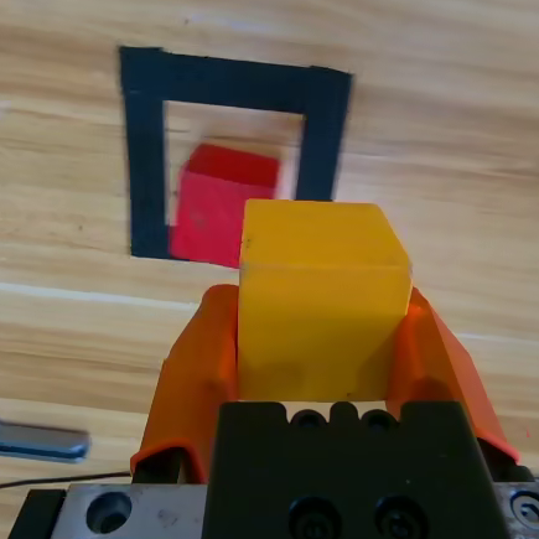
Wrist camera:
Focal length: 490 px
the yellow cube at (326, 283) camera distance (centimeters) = 11
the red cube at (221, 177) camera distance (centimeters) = 20
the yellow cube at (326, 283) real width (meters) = 0.04
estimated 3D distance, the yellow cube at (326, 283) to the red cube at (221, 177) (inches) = 4
